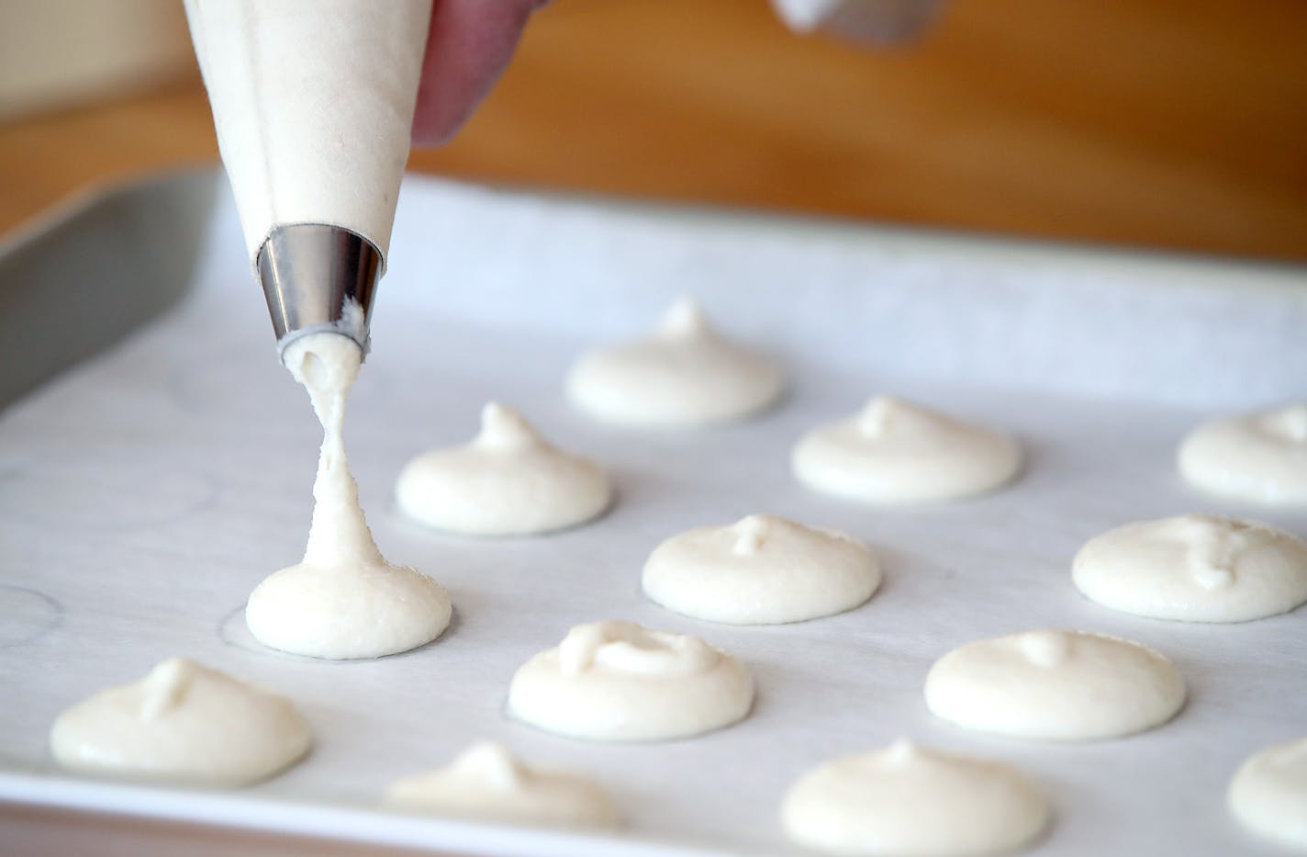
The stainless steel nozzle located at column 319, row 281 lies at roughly 0.41 m from the camera.
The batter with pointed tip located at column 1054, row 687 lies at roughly 0.42 m from the camera.
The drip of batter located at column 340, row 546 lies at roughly 0.46 m from the camera.
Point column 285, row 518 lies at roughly 0.51 m from the camera.
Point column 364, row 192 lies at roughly 0.41 m from the camera.
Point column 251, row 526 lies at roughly 0.50 m from the camera.
